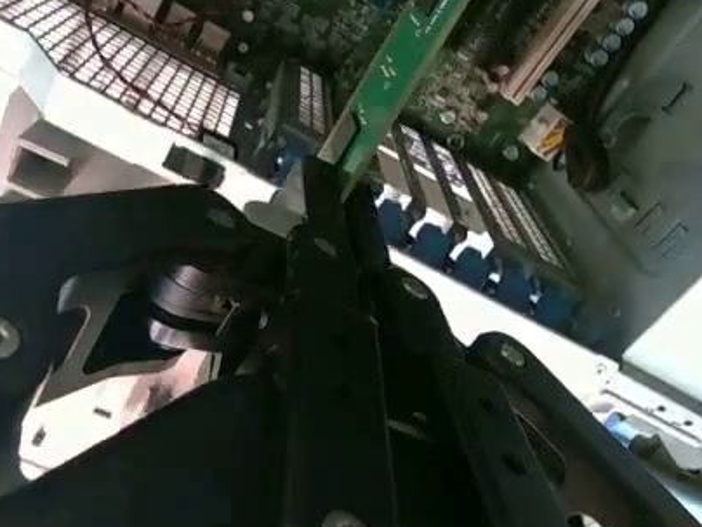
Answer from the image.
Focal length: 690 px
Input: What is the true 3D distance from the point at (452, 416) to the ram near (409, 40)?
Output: approx 3.7 inches
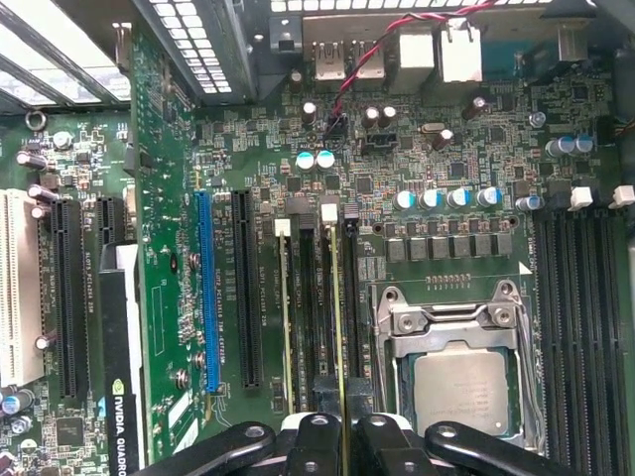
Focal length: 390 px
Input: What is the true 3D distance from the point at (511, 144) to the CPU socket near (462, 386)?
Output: approx 4.7 inches
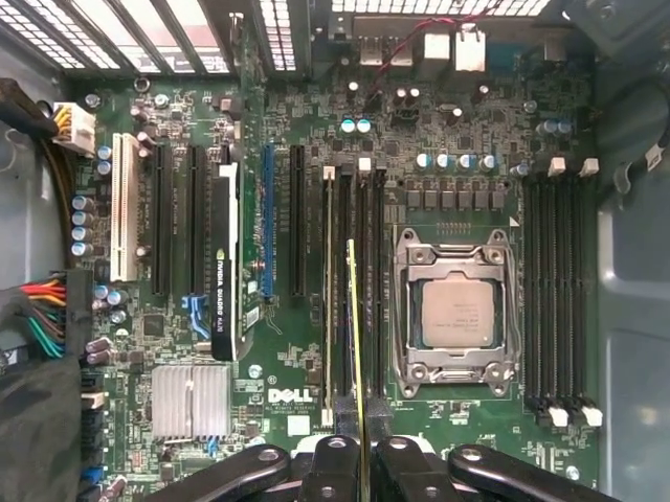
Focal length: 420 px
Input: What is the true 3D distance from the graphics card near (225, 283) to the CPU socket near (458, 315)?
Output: approx 5.5 inches
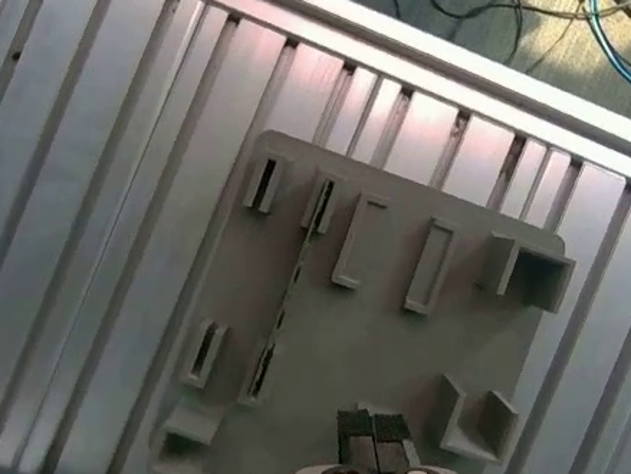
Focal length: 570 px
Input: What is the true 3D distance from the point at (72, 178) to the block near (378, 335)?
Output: approx 8.5 inches
